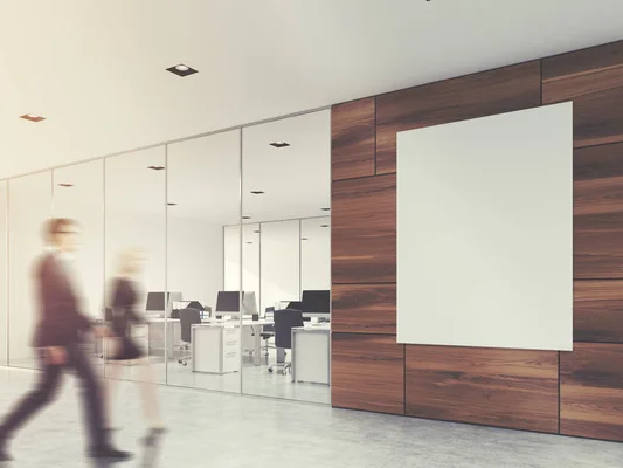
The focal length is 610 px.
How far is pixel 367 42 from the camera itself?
542cm

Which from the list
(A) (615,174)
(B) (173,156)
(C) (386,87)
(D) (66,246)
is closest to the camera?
(D) (66,246)

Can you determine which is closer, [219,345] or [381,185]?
[381,185]

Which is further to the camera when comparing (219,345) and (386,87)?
(219,345)

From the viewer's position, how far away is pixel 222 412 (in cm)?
679

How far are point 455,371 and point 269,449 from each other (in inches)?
82.4

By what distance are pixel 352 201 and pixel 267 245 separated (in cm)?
429

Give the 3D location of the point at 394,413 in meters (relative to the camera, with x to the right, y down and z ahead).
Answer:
(0.88, 1.90, 6.51)

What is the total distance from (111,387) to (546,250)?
5843 mm

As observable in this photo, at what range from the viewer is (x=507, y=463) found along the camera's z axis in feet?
15.3

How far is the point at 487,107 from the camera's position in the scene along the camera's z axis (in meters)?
6.11

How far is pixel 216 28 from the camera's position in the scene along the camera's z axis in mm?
5071

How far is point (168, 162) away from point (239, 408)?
441 centimetres

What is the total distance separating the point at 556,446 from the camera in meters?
5.19

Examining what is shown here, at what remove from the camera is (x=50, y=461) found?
4.77 metres

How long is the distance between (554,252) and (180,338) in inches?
312

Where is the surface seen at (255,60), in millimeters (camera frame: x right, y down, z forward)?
(-533, -1648, 5799)

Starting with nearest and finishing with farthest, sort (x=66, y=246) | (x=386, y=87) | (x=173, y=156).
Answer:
(x=66, y=246) < (x=386, y=87) < (x=173, y=156)

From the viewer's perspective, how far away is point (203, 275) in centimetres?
1046

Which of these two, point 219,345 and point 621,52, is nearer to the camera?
point 621,52

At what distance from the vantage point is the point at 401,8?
15.7 feet

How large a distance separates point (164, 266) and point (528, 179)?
680 centimetres

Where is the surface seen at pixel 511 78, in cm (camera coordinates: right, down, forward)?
(194, -151, 600)
